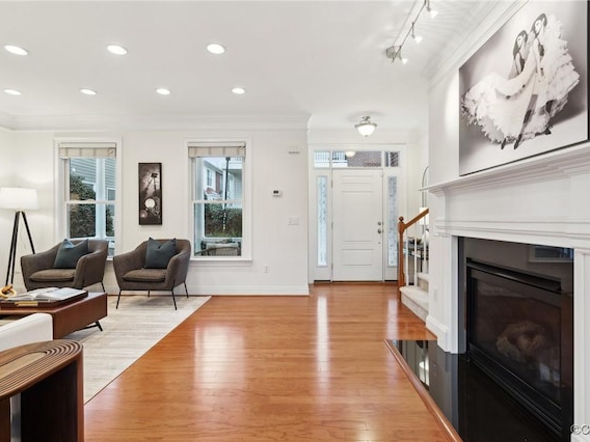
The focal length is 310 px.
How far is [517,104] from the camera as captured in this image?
1.72 meters

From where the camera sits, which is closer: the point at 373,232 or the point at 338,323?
the point at 338,323

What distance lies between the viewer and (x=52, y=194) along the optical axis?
4869 mm

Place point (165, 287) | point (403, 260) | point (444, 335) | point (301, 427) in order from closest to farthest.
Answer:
point (301, 427) < point (444, 335) < point (165, 287) < point (403, 260)

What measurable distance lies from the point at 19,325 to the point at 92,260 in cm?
303

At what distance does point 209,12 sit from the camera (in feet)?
7.63

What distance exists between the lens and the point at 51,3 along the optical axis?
228cm

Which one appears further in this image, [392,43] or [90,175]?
[90,175]

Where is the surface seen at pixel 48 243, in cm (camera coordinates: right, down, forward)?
(-373, 34, 486)

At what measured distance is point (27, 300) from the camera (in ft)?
8.83

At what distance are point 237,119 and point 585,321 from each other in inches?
174

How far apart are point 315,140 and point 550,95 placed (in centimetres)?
424

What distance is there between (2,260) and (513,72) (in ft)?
21.0

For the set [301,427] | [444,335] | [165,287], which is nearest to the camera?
[301,427]

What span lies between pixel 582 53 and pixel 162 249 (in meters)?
4.46

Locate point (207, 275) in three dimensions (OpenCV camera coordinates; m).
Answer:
(-1.33, 0.83, 4.80)

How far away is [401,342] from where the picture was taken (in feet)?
9.14

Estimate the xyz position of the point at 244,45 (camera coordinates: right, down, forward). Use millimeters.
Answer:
(-436, -1535, 2749)

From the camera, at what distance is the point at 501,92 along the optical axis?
1875mm

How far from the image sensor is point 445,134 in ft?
8.92

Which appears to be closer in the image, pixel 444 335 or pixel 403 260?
pixel 444 335

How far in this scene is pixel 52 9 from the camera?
2345 millimetres

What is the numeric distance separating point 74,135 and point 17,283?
7.79 ft
